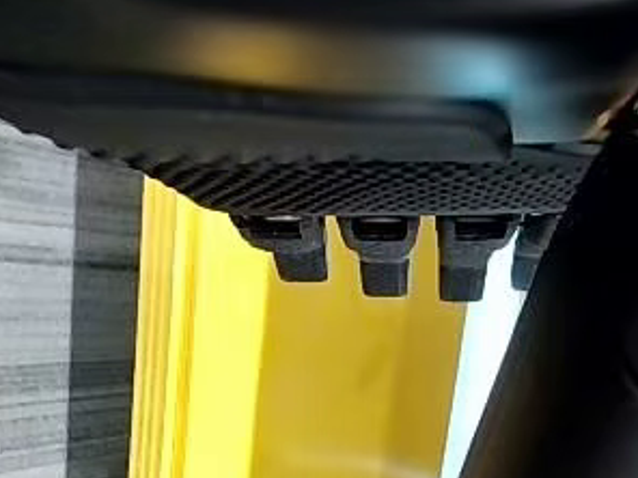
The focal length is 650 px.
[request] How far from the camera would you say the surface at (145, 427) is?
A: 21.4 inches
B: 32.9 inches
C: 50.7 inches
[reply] A
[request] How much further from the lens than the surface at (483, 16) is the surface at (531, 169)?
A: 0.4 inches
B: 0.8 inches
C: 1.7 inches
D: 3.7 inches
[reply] C
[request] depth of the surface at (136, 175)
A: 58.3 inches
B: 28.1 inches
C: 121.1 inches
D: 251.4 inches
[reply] B
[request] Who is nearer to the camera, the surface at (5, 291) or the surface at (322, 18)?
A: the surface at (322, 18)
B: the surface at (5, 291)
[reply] A
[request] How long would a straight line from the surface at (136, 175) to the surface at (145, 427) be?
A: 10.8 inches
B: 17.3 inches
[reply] A
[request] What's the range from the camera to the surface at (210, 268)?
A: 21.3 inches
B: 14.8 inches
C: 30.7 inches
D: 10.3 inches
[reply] A
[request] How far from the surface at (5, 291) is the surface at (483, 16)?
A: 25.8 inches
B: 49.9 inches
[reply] A
